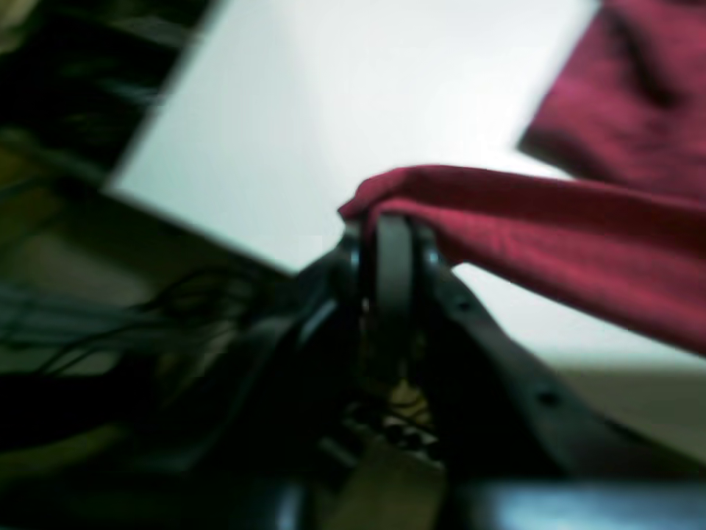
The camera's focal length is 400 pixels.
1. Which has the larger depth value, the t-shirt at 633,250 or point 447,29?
point 447,29
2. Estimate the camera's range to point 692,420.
176 mm
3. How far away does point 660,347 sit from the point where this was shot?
187 mm
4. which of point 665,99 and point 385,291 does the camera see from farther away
point 665,99
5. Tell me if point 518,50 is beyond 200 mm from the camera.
yes
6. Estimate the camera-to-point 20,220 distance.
1204 mm
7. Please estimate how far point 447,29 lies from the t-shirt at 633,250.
185 mm
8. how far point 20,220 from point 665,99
1506 mm
